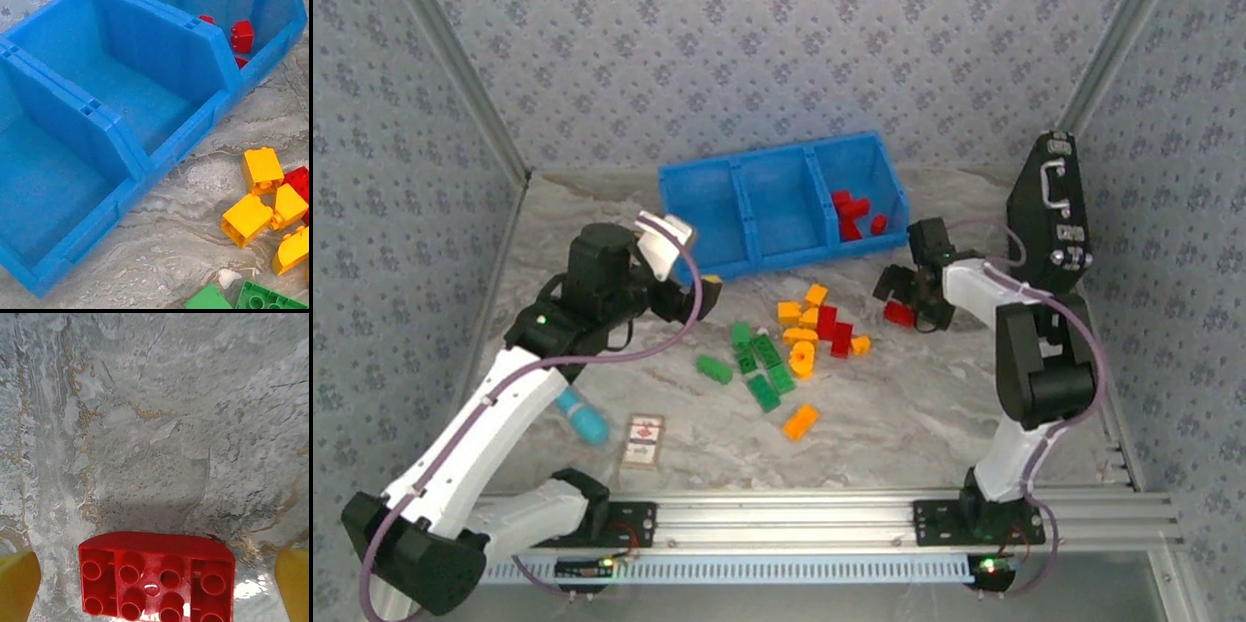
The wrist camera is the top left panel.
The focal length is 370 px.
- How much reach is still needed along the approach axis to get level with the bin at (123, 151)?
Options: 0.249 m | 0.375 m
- 0.249 m
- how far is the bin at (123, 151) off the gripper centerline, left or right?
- Left: 0.012 m
